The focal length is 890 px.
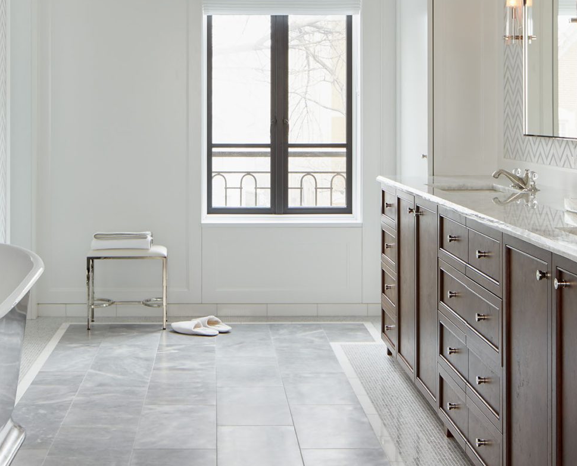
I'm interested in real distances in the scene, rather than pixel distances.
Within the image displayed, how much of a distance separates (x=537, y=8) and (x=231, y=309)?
2.57 metres

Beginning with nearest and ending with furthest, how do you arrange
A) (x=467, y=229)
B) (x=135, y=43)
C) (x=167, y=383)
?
(x=467, y=229) → (x=167, y=383) → (x=135, y=43)

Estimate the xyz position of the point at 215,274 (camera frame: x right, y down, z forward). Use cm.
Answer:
(-44, 24, 541)

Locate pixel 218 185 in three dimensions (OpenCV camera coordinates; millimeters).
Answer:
(-443, -301, 5571)

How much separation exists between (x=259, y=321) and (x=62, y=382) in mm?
1582

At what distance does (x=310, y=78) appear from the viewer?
5.49 metres

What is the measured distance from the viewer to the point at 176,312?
542 centimetres

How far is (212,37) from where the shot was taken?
5.37 meters

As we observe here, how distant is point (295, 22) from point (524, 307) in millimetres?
3350

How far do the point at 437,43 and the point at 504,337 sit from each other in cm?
233

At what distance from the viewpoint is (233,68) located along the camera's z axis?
17.8 feet

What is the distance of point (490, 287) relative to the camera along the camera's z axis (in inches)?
109

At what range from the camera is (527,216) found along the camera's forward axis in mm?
2767

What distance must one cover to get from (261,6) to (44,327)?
2.27 m

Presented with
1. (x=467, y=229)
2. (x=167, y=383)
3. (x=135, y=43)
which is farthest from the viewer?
(x=135, y=43)

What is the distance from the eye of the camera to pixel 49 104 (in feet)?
16.9

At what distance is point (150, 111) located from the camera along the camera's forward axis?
5229 mm

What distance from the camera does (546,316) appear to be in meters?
2.32

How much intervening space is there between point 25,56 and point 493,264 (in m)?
3.31

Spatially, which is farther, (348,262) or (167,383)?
(348,262)

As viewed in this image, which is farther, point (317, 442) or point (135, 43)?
point (135, 43)

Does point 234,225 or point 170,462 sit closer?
point 170,462

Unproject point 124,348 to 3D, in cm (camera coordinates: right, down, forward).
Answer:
(-87, 60, 470)
